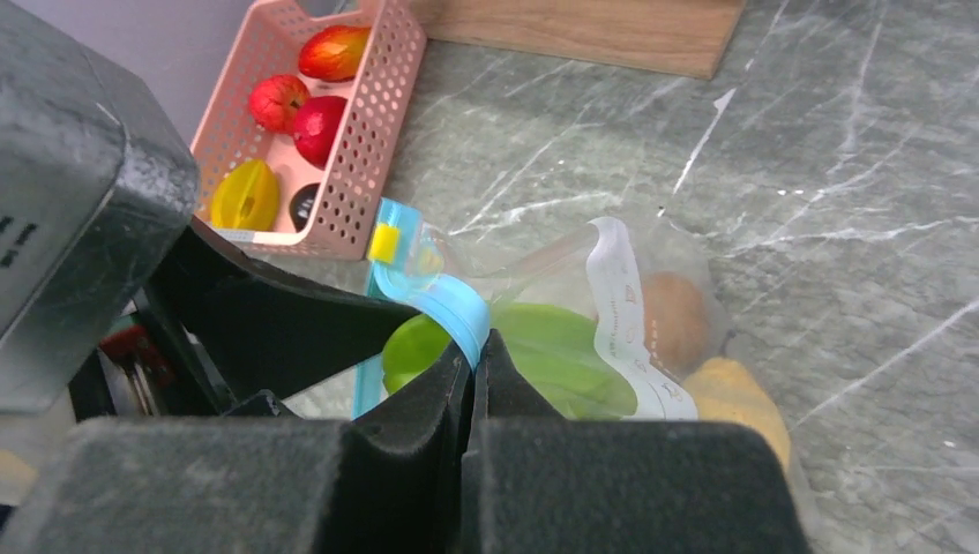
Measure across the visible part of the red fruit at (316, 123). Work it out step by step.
True span ≈ 6.4 cm
Endpoints: (305, 158), (326, 96)
Span in the image = sqrt((326 - 305)^2 + (158 - 96)^2) = 65 px
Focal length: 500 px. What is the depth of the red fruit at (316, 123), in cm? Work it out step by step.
Distance from the camera = focal length * true span / span in the image = 500 * 6.4 / 65 = 49.2 cm
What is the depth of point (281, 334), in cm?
17.3
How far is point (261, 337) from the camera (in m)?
0.169
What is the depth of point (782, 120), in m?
0.372
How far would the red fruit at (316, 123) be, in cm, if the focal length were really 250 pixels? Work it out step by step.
Distance from the camera = focal length * true span / span in the image = 250 * 6.4 / 65 = 24.6 cm
